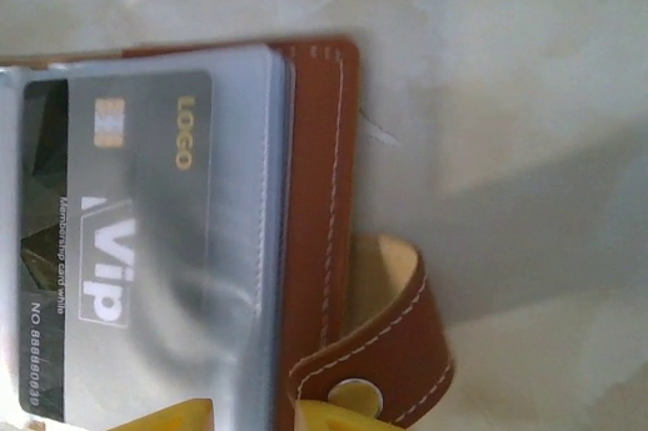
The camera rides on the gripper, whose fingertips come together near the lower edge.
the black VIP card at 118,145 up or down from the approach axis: up
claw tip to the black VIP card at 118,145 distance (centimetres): 6.8
